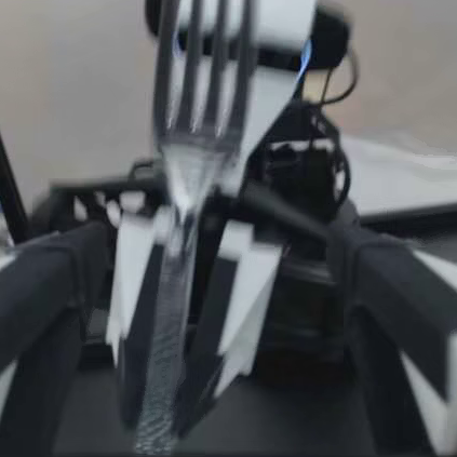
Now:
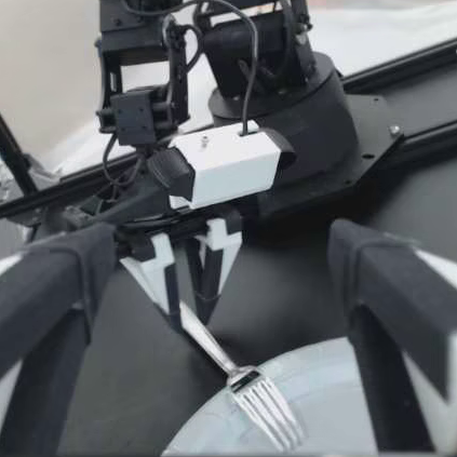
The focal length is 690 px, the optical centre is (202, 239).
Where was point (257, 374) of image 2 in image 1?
out of view
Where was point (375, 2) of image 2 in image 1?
[397, 143]
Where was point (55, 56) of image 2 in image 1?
[81, 137]
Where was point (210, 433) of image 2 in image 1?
out of view
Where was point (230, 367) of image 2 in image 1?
out of view
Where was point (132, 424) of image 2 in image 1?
out of view
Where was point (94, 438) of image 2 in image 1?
out of view
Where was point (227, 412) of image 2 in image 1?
out of view
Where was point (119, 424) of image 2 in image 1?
out of view
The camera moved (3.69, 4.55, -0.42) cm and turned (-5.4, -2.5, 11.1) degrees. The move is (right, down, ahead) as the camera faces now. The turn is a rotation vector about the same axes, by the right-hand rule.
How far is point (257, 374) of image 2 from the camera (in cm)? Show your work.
In image 1: out of view, so can't triangulate
Depth ≈ 46.4 cm
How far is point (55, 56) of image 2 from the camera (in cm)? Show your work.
In image 1: (81, 137)
Lens distortion: small
Corrected for the turn = (81, 137) rotated by (5.4, 2.5, -11.1) degrees = (86, 94)
Parallax in y = 94 - 56 = 38 px
Pixels from centre = 94 - 239 = -145 px
Depth = (focal length * move down - pixels from centre * move ahead) / parallax = (690 * 4.55 - (-145) * (-0.42)) / 38 = (3139.5 - 60.9) / 38 = 3078.6 / 38 = 81.0 cm
